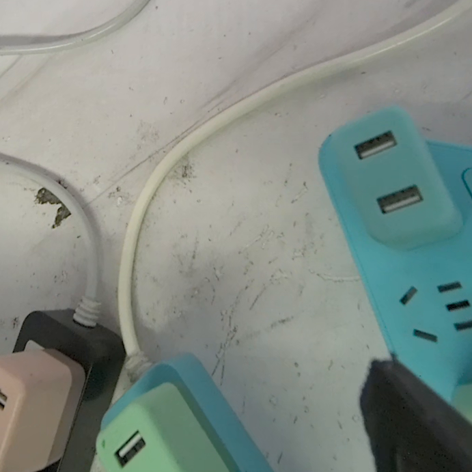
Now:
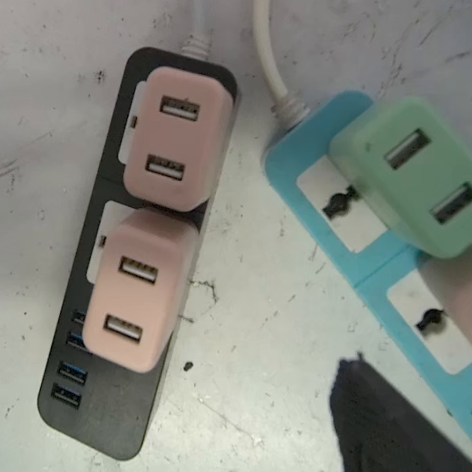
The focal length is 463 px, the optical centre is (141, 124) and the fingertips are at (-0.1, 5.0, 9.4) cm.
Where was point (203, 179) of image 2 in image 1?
[12, 456]
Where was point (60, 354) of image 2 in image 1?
out of view
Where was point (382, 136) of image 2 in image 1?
[113, 434]
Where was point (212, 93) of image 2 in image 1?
[17, 384]
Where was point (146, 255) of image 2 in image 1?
out of view
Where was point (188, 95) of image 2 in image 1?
[2, 385]
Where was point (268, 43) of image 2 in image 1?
[128, 304]
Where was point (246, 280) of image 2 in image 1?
out of view
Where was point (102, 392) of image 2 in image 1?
out of view
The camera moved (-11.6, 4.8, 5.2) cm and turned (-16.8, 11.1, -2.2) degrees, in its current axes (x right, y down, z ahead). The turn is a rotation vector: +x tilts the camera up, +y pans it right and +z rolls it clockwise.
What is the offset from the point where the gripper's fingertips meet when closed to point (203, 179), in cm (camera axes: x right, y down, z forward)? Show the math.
In image 1: (12, 456)
Lens distortion: small
With the camera's turn undone = (12, 456) rotated by (16.8, -11.1, 2.2) degrees = (-74, 291)
Shift in x = -74 − 203 = -277 px
Pixels from centre = -74 − 141 = -215 px
Depth = (focal length × move right − pixels from centre × move ahead) ÷ shift = (463 × (-11.6) − (-215) × 5.2) ÷ (-277) = (-5370.8 − (-1118)) ÷ (-277) = -4252.8 ÷ (-277) = 15.4 cm
Right of the camera = (x − centre x) × depth ÷ focal length = (203 − 141) × 15.4 ÷ 463 = 2.1 cm
Down from the camera = (y − centre y) × depth ÷ focal length = (179 − 124) × 15.4 ÷ 463 = 1.8 cm
Offset = (right, down, depth) − fingertips = (2.1, 1.8, 15.4) − (-0.1, 5.0, 9.4) = (2.2, -3.2, 6.0) cm
Would closing now pinch that exact spot? no
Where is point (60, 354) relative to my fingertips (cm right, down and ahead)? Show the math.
In image 1: out of view, so can't triangulate
Estimated depth ≈ 19.9 cm
Right of the camera ≈ -3.5 cm
Down from the camera ≈ 9.3 cm
Offset = (right, down, depth) − fingertips = (-3.5, 9.3, 19.9) − (-0.1, 5.0, 9.4) = (-3.4, 4.3, 10.5) cm
Would closing now pinch that exact spot? no
